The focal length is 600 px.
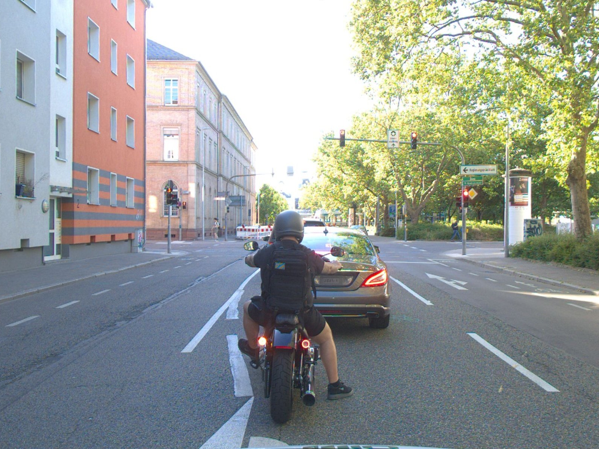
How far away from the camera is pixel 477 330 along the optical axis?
879cm

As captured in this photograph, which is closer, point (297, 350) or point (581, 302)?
point (297, 350)

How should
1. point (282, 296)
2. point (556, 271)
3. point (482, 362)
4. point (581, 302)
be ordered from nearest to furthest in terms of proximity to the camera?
point (282, 296), point (482, 362), point (581, 302), point (556, 271)

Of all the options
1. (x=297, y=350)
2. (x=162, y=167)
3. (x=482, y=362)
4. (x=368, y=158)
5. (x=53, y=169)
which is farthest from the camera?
(x=368, y=158)

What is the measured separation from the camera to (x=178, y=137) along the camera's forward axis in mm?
48762

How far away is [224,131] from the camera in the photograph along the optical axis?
63.6 m

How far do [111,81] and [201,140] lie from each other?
2538cm

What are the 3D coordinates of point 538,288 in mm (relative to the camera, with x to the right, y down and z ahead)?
(5950, 1524, 14872)

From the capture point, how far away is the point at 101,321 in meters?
9.75

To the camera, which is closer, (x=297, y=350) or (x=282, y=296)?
(x=297, y=350)

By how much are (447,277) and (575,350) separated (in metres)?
10.3

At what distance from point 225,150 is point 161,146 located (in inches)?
644

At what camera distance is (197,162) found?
50788mm

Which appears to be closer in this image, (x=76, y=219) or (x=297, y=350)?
(x=297, y=350)

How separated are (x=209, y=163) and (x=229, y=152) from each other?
10.2m

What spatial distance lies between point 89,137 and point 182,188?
24.9 meters

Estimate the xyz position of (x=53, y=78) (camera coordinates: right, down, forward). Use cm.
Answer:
(-818, -465, 2038)

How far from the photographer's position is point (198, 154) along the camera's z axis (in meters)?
50.8

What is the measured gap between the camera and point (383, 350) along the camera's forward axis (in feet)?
24.0

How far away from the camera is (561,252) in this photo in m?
20.9

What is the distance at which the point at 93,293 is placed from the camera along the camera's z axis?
1369 cm

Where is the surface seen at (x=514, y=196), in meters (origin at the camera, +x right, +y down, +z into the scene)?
(11.41, -1.39, 31.80)

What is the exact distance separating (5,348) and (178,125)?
42006 mm
